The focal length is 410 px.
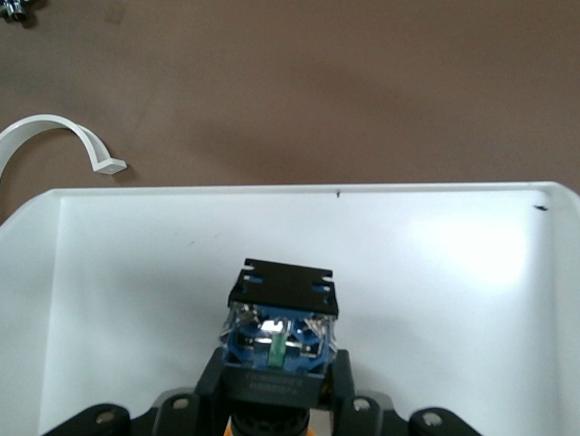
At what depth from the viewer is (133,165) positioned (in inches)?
18.32

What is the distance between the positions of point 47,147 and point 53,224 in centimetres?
30.8

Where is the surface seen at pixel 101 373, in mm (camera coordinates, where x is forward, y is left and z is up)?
(226, 104, -86)

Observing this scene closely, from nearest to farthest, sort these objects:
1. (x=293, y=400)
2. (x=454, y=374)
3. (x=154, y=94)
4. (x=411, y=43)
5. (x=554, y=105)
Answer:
1. (x=293, y=400)
2. (x=454, y=374)
3. (x=554, y=105)
4. (x=411, y=43)
5. (x=154, y=94)

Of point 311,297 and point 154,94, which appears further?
point 154,94

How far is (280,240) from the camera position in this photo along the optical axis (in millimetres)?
206

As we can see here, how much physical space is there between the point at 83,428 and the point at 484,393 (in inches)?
6.33

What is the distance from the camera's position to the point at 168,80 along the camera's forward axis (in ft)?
1.539

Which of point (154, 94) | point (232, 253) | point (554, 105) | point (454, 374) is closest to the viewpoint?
point (454, 374)

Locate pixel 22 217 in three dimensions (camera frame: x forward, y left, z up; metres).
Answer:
(0.228, 0.146, 0.000)

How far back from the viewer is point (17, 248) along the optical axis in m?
0.224

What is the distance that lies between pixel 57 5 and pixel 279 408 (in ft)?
1.885

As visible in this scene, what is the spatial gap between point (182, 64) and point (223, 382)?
16.33 inches

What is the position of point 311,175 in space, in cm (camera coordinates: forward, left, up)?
(41.7, -2.3, 4.3)

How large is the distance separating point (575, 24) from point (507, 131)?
0.406 ft

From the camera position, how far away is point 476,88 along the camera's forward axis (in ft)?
1.284

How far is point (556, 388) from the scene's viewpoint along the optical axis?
0.170 m

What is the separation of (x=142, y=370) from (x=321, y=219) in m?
0.127

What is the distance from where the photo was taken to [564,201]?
169 mm

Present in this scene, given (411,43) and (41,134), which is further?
(41,134)

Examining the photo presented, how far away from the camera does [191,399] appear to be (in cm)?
12.0

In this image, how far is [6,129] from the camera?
0.480m

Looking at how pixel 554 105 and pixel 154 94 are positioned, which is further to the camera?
pixel 154 94
